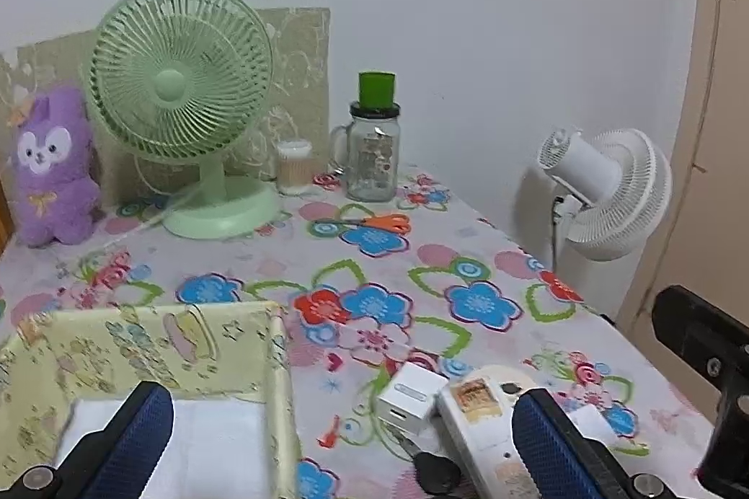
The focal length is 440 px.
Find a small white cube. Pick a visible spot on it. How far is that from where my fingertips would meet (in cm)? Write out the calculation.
Where the fingertips would meet: pixel (338, 378), depth ≈ 13.1 cm
Small white cube: pixel (408, 398), depth ≈ 31.6 cm
Ahead = object depth − fingertip depth = 31.6 − 13.1 = 18.5 cm
Right of the fingertips ≈ 5.2 cm
Down from the fingertips ≈ 6.5 cm
Straight-line distance = √(ahead² + right² + down²) = √(18.5² + 5.2² + 6.5²) = 20.3 cm
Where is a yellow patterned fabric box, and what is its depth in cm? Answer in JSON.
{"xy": [228, 350], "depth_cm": 30.0}
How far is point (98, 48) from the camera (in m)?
0.388
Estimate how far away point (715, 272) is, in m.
0.927
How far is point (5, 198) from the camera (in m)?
0.570
